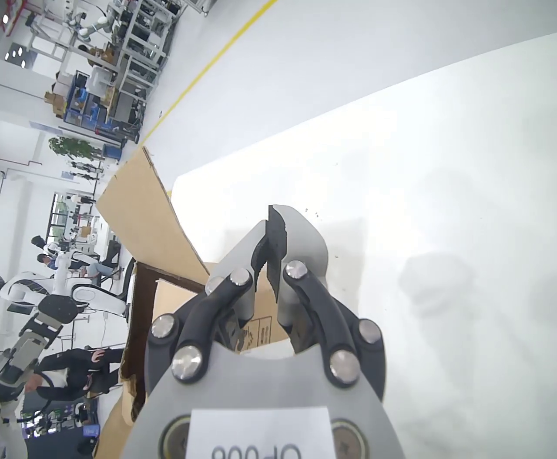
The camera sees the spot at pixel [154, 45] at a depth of 370 centimetres.
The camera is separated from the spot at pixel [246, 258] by 10 centimetres.
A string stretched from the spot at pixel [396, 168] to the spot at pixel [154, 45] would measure 532 centimetres.
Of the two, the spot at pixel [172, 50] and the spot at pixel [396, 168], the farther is the spot at pixel [172, 50].
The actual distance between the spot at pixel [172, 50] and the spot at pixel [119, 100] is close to 144 centimetres.
